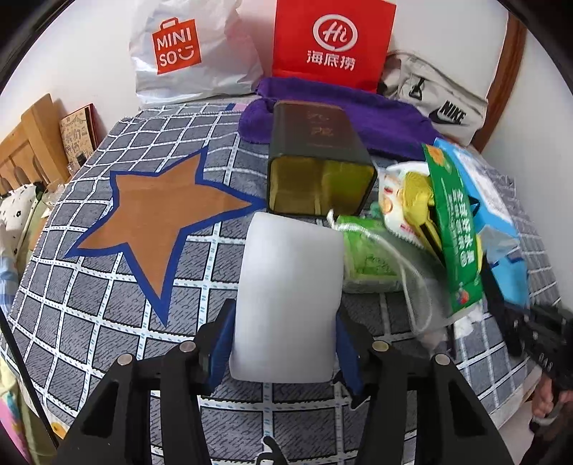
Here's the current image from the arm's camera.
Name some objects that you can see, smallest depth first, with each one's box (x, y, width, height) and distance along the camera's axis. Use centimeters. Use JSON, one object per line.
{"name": "white plastic bag", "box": [327, 210, 144, 127], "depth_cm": 11.0}
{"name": "green snack packet", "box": [423, 145, 60, 168], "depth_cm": 11.8}
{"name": "green snack packet", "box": [337, 215, 65, 78], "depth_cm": 13.9}
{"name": "brown star", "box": [67, 147, 197, 177], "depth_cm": 17.1}
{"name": "purple towel", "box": [239, 77, 201, 84], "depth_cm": 32.8}

